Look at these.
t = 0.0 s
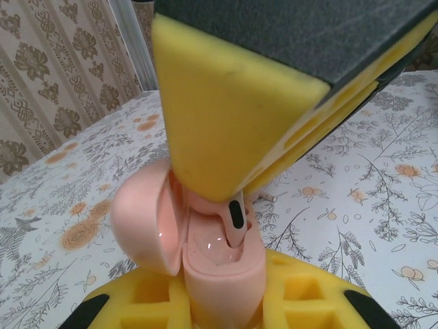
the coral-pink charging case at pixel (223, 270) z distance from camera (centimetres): 6
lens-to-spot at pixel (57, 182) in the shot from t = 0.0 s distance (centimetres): 43
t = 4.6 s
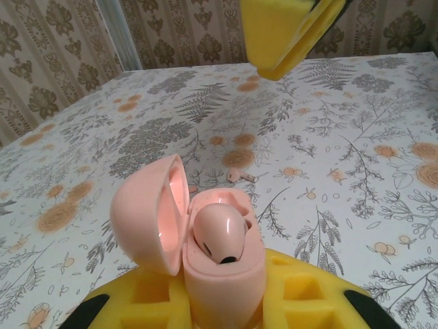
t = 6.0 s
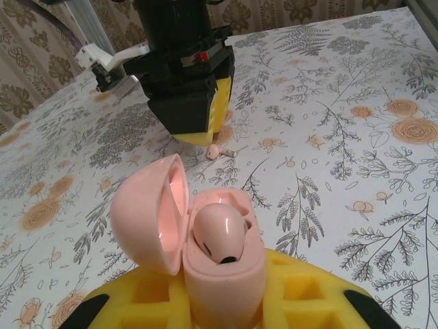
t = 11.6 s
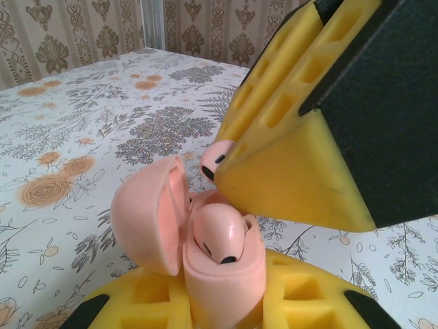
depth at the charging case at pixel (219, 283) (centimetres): 6
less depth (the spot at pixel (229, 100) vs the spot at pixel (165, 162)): spot at pixel (165, 162)
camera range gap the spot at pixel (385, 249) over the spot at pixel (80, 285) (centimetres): 4
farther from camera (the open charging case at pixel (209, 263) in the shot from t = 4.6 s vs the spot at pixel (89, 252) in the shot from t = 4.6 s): spot at pixel (89, 252) in the shot from t = 4.6 s
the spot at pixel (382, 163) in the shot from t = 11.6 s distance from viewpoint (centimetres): 6
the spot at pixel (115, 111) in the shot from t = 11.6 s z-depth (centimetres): 40
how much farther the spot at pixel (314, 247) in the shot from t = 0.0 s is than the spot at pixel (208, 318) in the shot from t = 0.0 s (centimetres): 17
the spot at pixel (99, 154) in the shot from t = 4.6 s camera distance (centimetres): 40
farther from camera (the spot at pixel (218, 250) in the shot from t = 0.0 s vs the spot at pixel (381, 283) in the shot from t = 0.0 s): spot at pixel (381, 283) in the shot from t = 0.0 s
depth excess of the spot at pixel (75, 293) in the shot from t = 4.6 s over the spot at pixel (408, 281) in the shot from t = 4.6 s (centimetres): 4
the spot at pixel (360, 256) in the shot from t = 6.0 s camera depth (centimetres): 18
